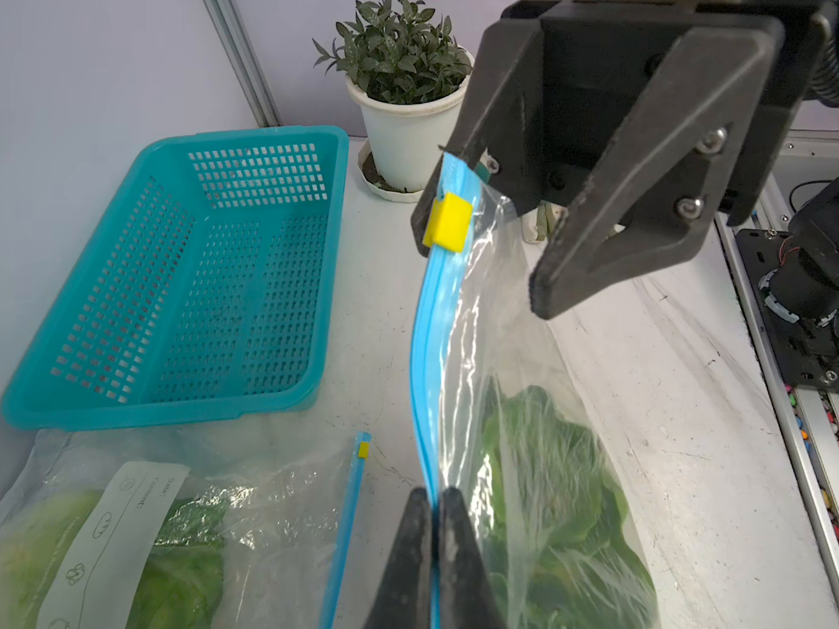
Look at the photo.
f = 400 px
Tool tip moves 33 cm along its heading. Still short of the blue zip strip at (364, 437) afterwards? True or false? False
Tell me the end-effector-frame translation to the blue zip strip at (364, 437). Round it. Left 8 cm, down 21 cm, forward 22 cm
